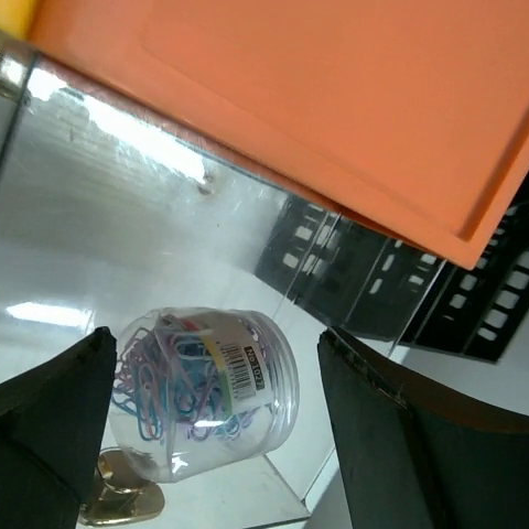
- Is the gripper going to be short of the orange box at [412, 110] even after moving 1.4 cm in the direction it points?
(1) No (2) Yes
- (2) Yes
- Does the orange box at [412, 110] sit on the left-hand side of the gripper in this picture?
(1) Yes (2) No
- (2) No
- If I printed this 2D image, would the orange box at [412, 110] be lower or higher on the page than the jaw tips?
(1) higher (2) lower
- (1) higher
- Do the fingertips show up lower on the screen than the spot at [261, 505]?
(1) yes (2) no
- (2) no
